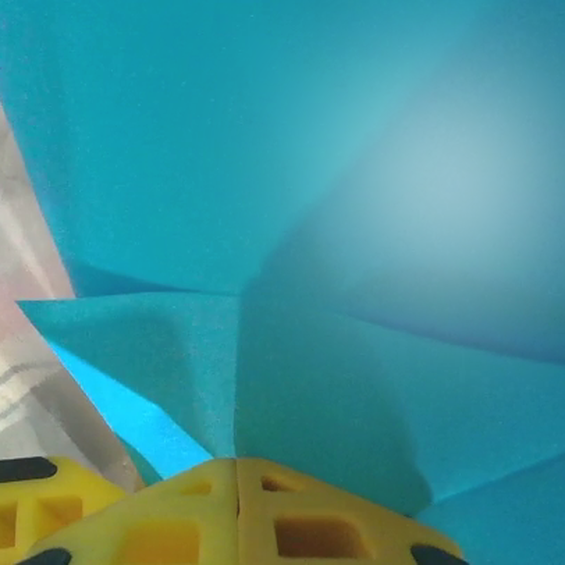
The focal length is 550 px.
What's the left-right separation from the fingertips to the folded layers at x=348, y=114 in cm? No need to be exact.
Something like 1cm to the right.

